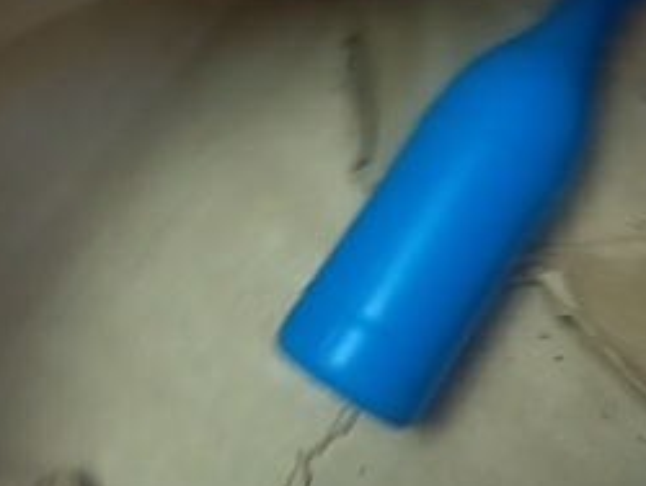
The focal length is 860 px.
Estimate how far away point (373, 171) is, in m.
0.194
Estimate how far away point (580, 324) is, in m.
0.185
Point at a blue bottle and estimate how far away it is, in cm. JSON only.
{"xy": [378, 332], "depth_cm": 15.9}
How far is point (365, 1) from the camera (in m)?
0.197
